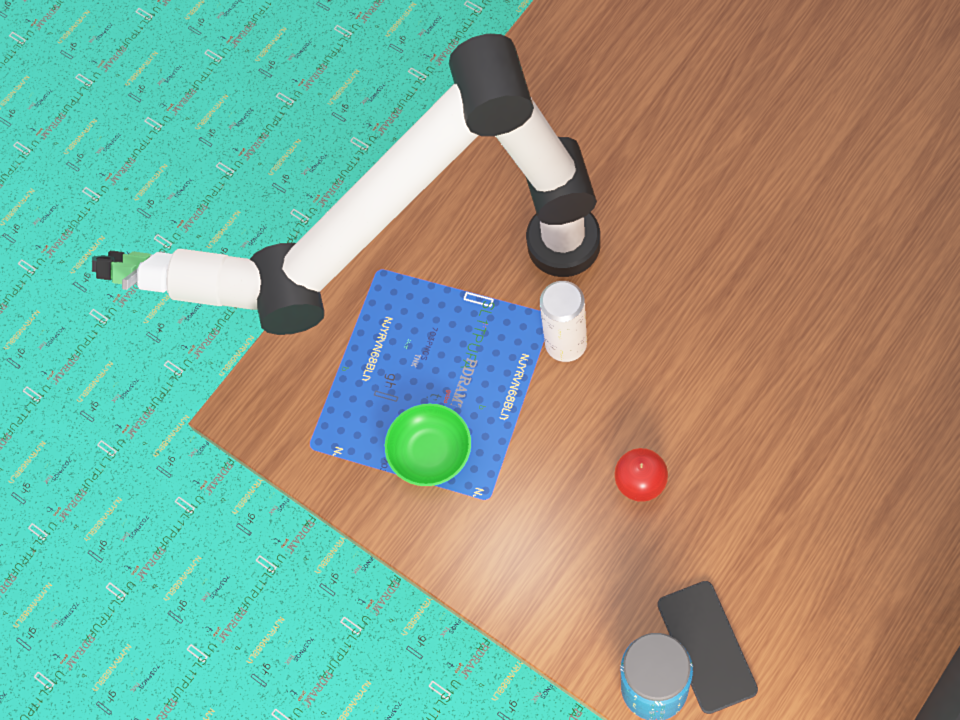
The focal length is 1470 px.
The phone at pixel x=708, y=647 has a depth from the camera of 169 cm.
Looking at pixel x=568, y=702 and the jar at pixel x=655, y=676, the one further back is pixel x=568, y=702.
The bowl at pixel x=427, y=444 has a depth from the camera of 182 cm.
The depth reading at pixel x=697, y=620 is 170 cm.
